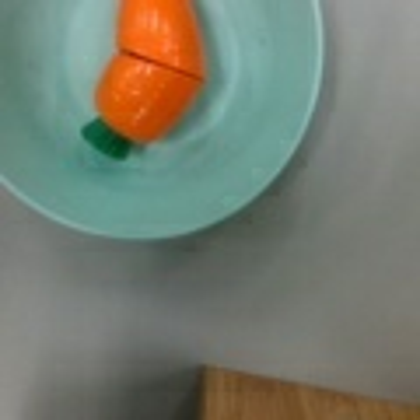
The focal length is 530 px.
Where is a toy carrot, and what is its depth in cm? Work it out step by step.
Pixel: (148, 75)
Opposite edges: (113, 57), (200, 82)
Apparent size = sqrt((200 - 113)**2 + (82 - 57)**2) = 91 px
Real size ~ 3.3 cm
Distance from the camera = focal length * real size / apparent size = 530 * 3.3 / 91 = 19.2 cm
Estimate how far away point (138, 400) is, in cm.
26.9
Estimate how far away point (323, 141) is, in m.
0.236
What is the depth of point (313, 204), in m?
0.243
